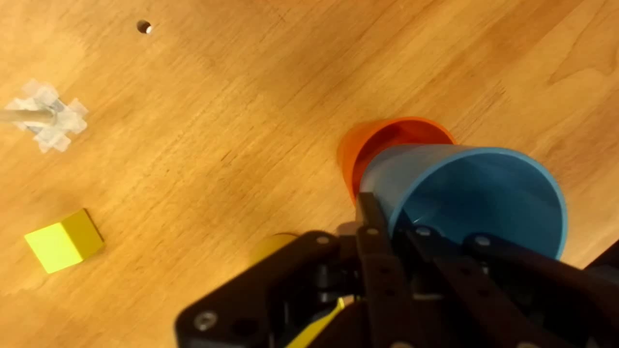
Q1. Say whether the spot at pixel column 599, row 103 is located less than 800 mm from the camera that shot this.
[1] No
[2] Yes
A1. [2] Yes

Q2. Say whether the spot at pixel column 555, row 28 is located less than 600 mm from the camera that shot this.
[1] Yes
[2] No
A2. [1] Yes

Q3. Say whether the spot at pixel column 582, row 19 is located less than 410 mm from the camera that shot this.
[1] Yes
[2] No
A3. [1] Yes

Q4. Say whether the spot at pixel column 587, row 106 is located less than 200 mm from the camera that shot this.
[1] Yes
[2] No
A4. [2] No

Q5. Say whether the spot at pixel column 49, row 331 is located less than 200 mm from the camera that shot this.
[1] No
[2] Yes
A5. [1] No

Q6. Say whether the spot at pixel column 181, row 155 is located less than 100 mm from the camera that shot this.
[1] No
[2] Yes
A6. [1] No

